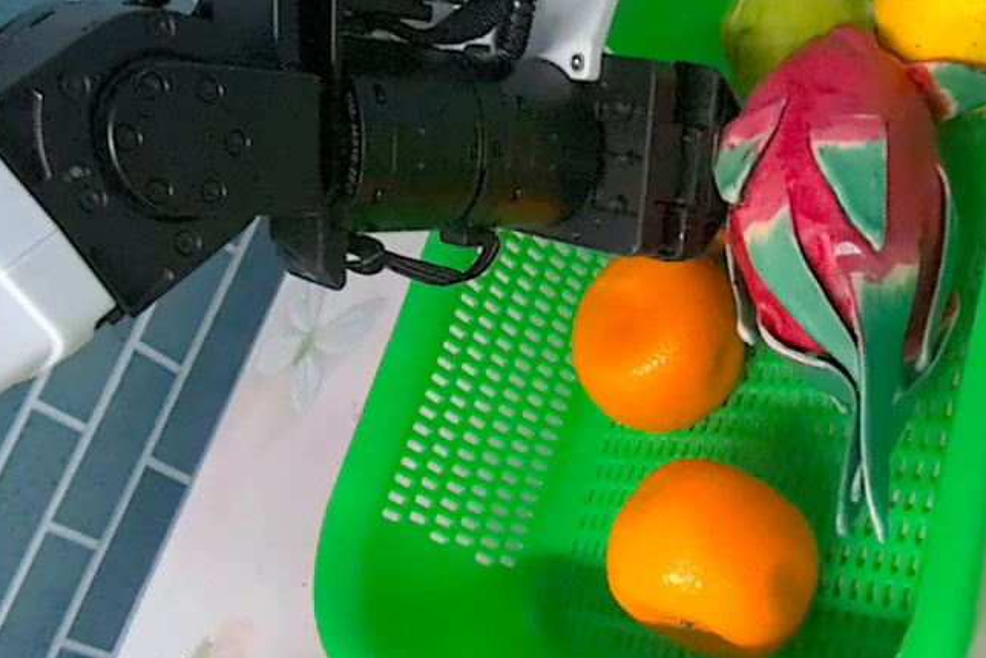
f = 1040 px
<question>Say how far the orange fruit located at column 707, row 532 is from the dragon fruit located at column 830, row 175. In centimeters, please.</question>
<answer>12.2cm</answer>
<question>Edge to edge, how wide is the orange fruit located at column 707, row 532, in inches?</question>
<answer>2.9in</answer>
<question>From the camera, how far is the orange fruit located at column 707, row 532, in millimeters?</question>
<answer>356mm</answer>
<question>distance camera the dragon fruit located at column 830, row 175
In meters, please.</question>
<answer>0.355m</answer>
